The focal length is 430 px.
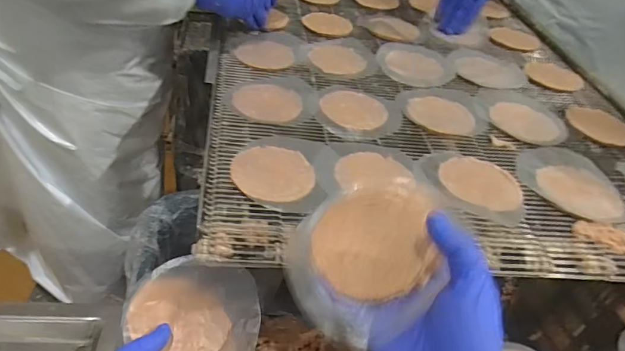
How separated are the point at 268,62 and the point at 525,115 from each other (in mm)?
366

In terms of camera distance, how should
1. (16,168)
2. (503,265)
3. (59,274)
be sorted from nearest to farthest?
1. (503,265)
2. (16,168)
3. (59,274)

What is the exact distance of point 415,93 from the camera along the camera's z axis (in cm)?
63.4

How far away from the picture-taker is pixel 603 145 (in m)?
0.614

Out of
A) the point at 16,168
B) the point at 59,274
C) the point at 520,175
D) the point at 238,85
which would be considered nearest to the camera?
the point at 520,175

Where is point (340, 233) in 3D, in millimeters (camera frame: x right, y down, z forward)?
(20, 43, 320)

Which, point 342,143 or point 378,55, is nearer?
point 342,143

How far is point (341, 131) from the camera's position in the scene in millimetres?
535

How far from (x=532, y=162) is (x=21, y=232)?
39.02 inches

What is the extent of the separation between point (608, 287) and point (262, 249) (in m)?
0.607

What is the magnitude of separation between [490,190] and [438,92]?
198 mm

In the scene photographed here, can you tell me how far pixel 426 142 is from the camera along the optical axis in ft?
1.818

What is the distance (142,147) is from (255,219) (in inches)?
15.61

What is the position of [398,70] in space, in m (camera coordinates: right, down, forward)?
(0.127, -0.158, 0.674)

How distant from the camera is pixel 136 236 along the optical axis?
0.574 m

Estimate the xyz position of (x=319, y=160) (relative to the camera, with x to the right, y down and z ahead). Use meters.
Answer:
(0.007, -0.017, 0.473)

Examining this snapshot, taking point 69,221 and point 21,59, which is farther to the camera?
point 69,221

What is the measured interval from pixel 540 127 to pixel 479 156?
130 millimetres

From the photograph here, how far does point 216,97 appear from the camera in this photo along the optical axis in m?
0.550

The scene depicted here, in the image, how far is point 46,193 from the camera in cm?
68.6

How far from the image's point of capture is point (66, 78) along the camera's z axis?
595 mm

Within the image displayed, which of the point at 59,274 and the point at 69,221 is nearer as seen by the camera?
the point at 69,221

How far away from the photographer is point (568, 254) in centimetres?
45.6
